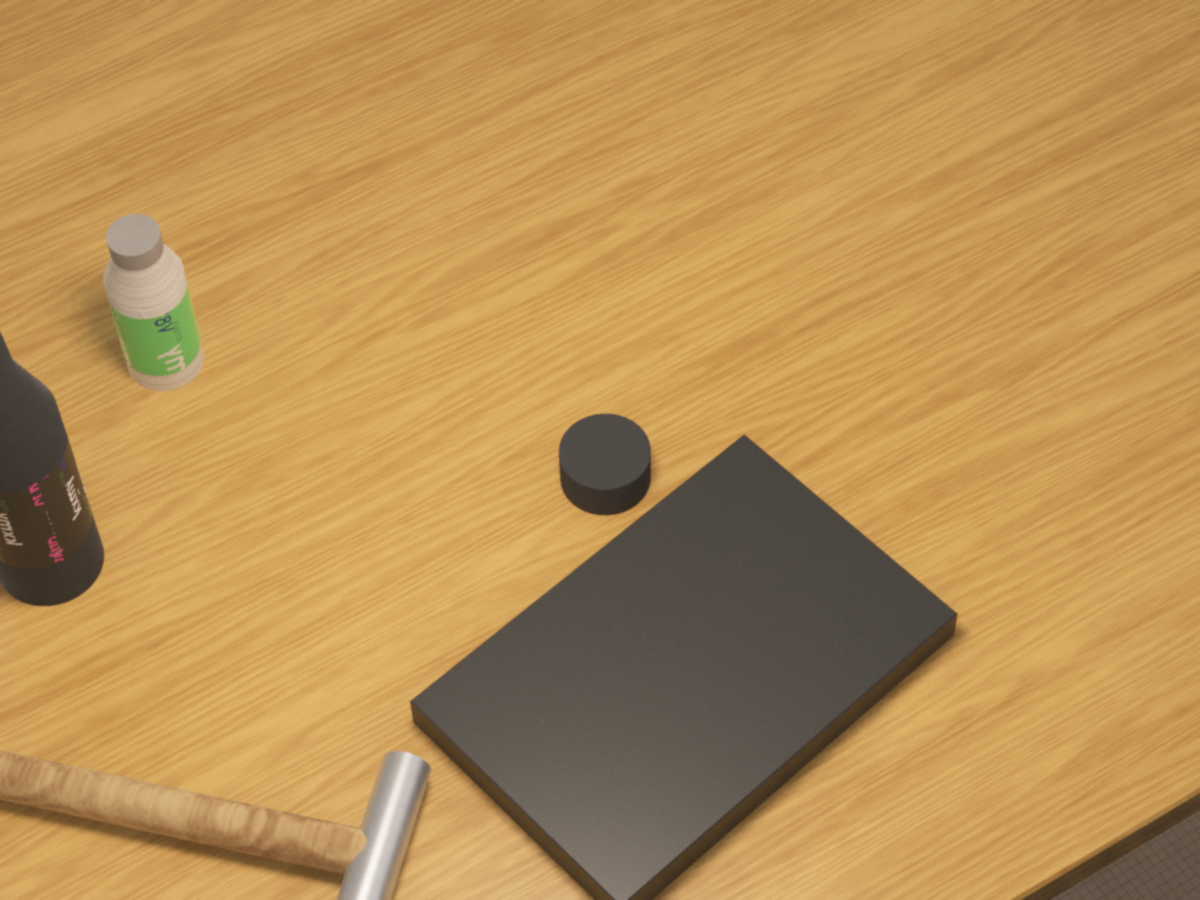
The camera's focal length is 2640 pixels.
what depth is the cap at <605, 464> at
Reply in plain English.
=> Estimated at 4.9 feet.
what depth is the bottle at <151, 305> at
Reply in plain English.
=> Estimated at 4.9 feet.
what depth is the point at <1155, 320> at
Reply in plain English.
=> Estimated at 5.1 feet.
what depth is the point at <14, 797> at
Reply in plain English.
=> Estimated at 4.5 feet.
